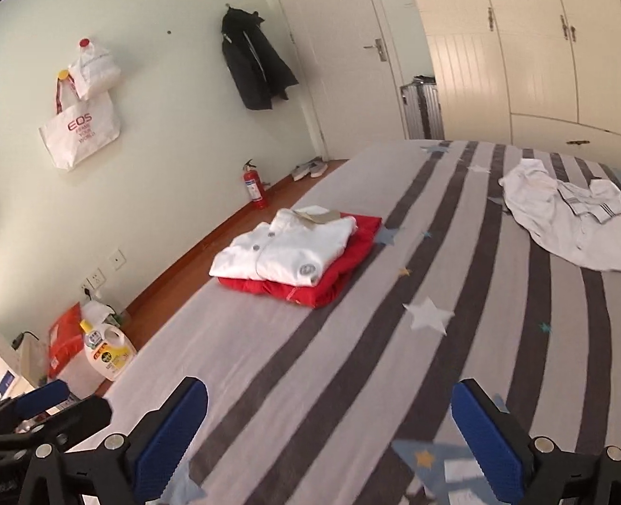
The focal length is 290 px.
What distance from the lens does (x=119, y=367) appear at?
1.114m

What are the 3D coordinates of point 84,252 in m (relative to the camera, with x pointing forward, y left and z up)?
(1.303, 1.270, 0.049)

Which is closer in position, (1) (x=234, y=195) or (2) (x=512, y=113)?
(2) (x=512, y=113)

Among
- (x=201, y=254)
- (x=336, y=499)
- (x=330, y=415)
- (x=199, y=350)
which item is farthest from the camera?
(x=201, y=254)

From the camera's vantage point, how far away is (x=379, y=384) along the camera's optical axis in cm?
30.8

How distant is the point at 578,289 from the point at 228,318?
1.910 ft

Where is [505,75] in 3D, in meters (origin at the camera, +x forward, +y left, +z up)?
(1.236, -1.120, 1.114)

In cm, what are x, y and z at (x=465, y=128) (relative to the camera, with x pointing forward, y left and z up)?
(161.4, -98.7, 84.4)

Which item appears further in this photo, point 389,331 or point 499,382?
point 389,331

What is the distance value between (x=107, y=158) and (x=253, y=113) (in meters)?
1.295

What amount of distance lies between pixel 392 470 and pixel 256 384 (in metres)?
0.212

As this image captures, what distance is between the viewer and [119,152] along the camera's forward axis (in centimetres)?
141.6

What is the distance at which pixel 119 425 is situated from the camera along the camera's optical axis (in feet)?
1.148

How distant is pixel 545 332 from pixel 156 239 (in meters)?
1.938

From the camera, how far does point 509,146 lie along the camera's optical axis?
0.826 m

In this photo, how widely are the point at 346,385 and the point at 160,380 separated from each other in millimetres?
315

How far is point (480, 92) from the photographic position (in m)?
1.418

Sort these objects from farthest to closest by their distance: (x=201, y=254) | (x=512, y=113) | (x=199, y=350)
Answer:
1. (x=201, y=254)
2. (x=512, y=113)
3. (x=199, y=350)

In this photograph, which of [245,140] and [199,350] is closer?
[199,350]

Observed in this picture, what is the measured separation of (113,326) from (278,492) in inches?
50.81

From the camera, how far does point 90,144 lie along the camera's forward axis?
1196 millimetres

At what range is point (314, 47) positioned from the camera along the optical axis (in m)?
2.308

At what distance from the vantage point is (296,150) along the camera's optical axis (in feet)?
9.074
